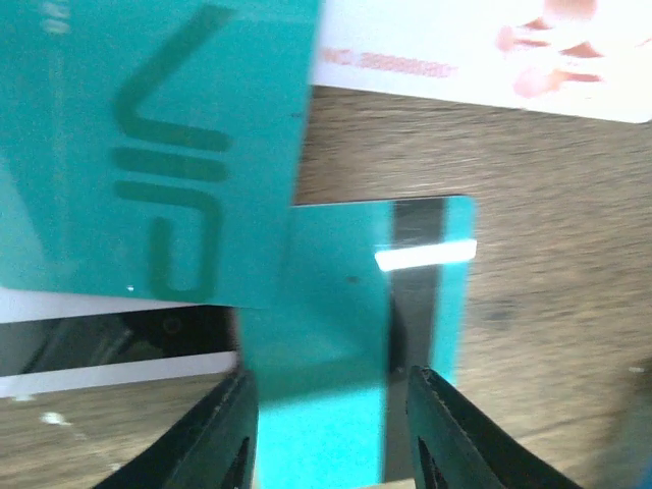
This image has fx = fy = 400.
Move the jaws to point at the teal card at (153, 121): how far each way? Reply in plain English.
Approximately 3.2 centimetres left and 6.2 centimetres up.

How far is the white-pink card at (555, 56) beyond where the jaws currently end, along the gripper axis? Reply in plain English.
About 1.7 centimetres along the axis.

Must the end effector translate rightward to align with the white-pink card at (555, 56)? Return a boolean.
true

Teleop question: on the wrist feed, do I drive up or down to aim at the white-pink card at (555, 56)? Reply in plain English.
Shift up.

